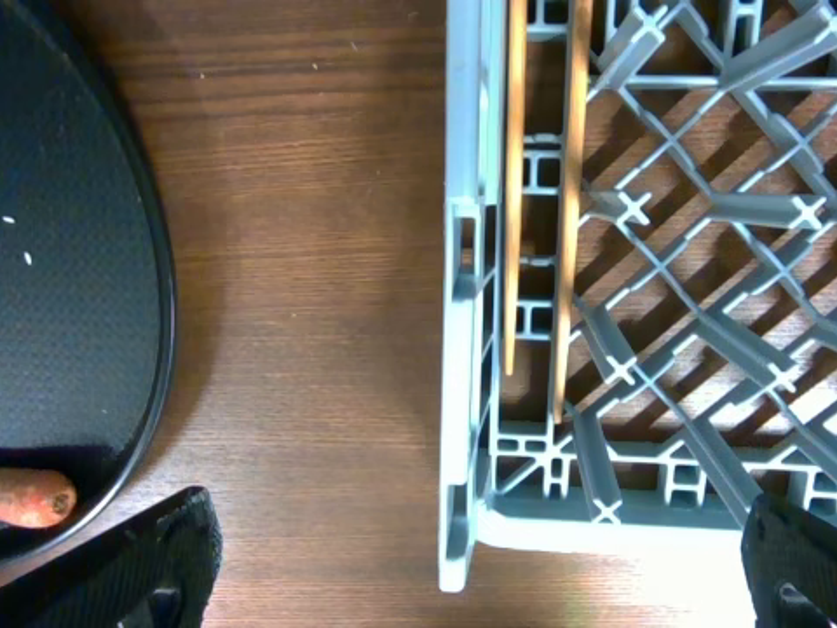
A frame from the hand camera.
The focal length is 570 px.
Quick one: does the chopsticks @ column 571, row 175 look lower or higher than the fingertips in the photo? higher
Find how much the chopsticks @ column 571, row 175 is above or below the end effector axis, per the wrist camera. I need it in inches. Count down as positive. -0.9
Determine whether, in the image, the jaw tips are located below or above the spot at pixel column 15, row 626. above
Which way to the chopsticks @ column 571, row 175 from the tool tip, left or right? right
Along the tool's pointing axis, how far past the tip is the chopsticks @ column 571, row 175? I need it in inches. 6.9
